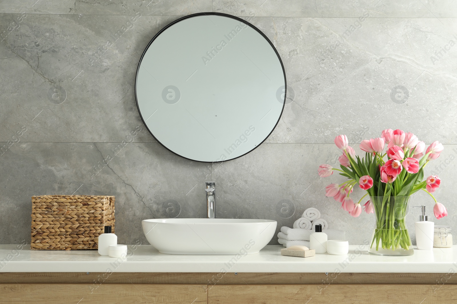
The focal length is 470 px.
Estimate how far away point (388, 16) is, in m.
2.017
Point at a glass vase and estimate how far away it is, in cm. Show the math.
Location: (390, 227)
Edge pixels: (390, 196), (392, 255)
Size in the image = √((392 − 390)² + (255 − 196)²) = 59 px
True size ≈ 21.3 cm
Depth = focal length × true size ÷ size in the image = 470 × 21.3 ÷ 59 = 169.7 cm
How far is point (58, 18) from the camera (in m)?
1.982
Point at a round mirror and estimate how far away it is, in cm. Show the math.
Location: (210, 86)
Edge pixels: (138, 66), (283, 107)
Size in the image = √((283 − 138)² + (107 − 66)²) = 151 px
True size ≈ 63.8 cm
Depth = focal length × true size ÷ size in the image = 470 × 63.8 ÷ 151 = 198.6 cm
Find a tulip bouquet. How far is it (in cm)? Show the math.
Location: (386, 183)
Edge pixels: (383, 130), (393, 250)
Size in the image = √((393 − 383)² + (250 − 130)²) = 120 px
True size ≈ 44.2 cm
Depth = focal length × true size ÷ size in the image = 470 × 44.2 ÷ 120 = 173.1 cm
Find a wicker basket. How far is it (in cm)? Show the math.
Location: (69, 221)
Edge pixels: (32, 228), (113, 213)
Size in the image = √((113 − 32)² + (228 − 213)²) = 82 px
True size ≈ 31.1 cm
Depth = focal length × true size ÷ size in the image = 470 × 31.1 ÷ 82 = 178.3 cm
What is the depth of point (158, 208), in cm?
193.7
